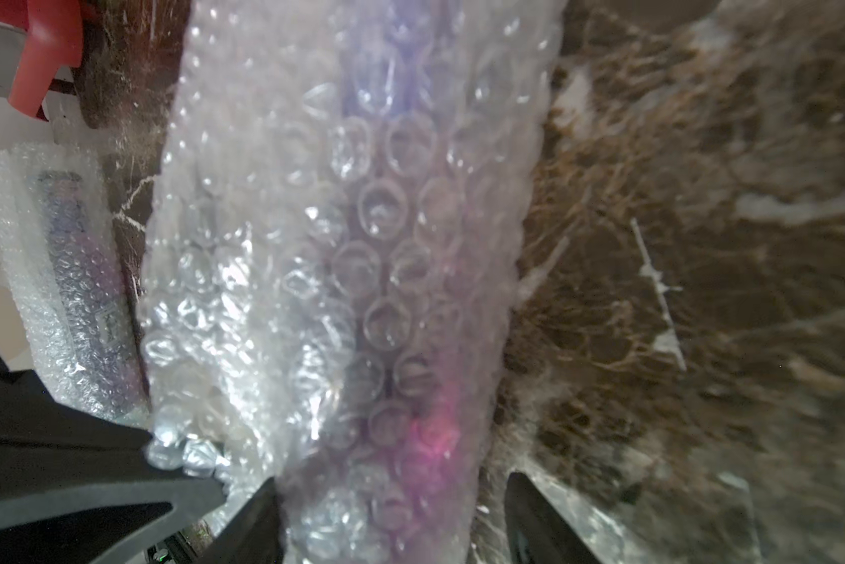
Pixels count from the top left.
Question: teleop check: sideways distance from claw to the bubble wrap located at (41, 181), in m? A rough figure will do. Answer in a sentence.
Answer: The side-to-side move that centers the gripper on the bubble wrap located at (41, 181) is 0.28m left.

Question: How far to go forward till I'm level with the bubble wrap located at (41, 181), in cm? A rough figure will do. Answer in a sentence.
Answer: The approach depth from the fingertips to the bubble wrap located at (41, 181) is about 21cm.

